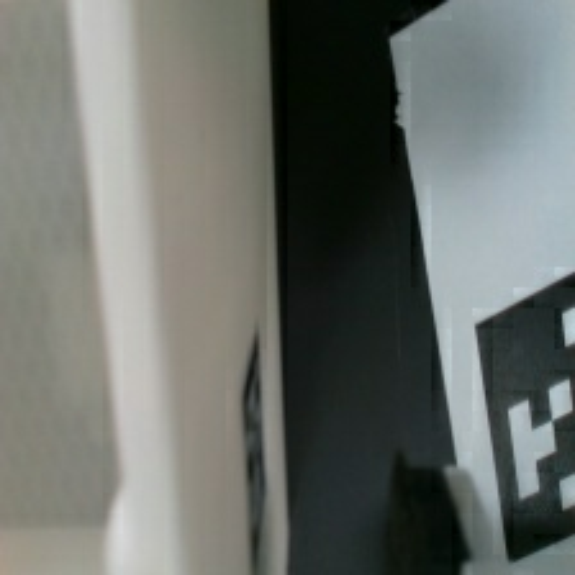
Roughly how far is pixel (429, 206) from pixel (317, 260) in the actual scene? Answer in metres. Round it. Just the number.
0.03
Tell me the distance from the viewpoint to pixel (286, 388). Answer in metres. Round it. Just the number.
0.13
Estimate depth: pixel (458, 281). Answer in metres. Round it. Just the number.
0.12
